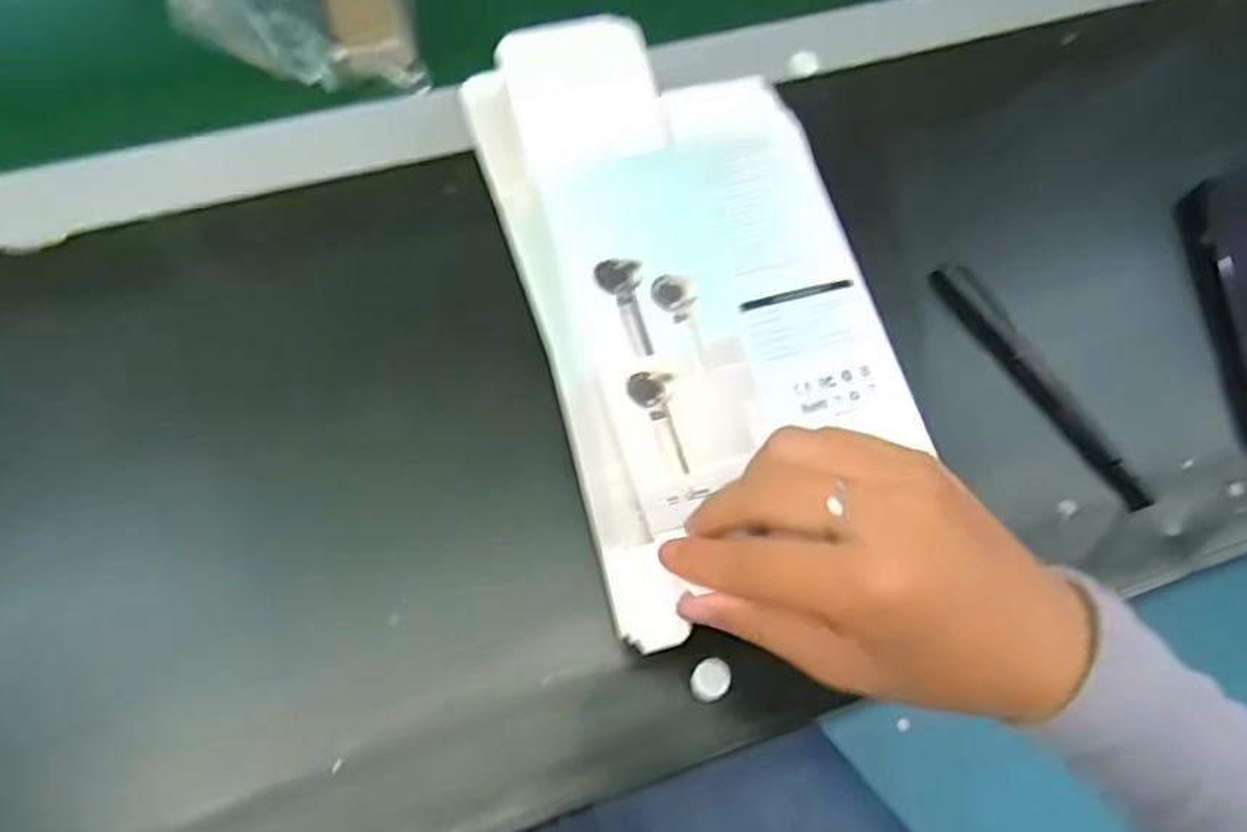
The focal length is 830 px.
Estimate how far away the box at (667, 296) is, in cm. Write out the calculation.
Endpoints: (503, 38), (680, 646)
Actual size: about 25.6 cm
Apparent size = sqrt((680 - 503)^2 + (646 - 38)^2) = 633 px
Depth = focal length * actual size / apparent size = 830 * 25.6 / 633 = 33.6 cm
